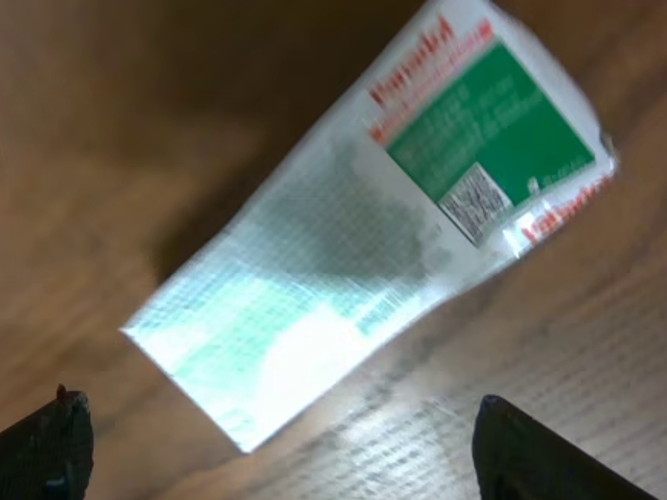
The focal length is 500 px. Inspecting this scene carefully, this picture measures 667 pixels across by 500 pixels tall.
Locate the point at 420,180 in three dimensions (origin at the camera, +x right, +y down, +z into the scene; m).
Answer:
(0.020, -0.016, 0.117)

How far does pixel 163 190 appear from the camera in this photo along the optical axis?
15.0 cm

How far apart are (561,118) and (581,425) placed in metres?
0.10

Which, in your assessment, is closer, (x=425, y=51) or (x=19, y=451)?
(x=19, y=451)

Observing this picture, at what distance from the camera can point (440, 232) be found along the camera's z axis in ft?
0.40

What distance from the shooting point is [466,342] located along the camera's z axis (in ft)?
0.50

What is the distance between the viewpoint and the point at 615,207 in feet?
0.47

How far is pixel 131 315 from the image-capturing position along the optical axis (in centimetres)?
15.9

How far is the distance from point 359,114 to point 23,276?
0.13 m

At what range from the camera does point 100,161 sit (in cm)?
15.0

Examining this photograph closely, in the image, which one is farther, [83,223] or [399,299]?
[83,223]

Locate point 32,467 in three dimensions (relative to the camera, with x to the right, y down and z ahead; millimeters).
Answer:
(-45, 33, 70)

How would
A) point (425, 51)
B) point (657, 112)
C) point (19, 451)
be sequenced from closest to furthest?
point (19, 451) → point (425, 51) → point (657, 112)

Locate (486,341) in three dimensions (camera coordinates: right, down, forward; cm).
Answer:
(4.5, 2.7, 15.2)

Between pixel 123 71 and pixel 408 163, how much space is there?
92mm

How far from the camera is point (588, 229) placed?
0.470ft

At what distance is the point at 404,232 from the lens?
121 millimetres

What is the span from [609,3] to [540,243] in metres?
0.06

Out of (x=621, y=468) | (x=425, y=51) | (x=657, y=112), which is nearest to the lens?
(x=425, y=51)

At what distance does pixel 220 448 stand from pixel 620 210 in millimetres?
142

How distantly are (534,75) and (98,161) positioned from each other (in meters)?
0.12

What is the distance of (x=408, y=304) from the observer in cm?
12.6

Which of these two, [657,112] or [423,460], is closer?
[657,112]
